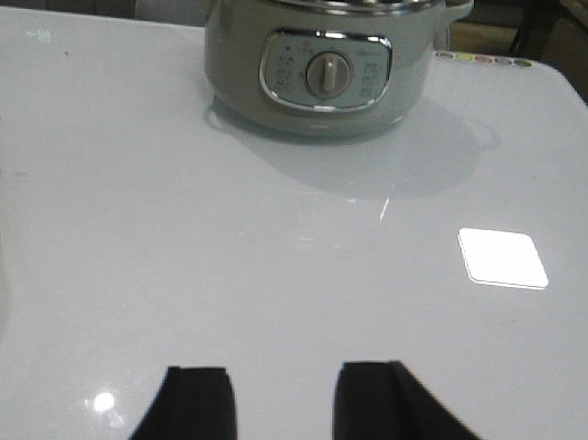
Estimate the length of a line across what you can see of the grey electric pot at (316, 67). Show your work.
Actual size ~ 22.6 cm
Edge pixels: (206, 68), (426, 68)
Size in pixels = 426 - 206 = 220 px
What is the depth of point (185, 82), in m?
0.660
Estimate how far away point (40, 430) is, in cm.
31.5
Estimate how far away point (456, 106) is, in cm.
67.2
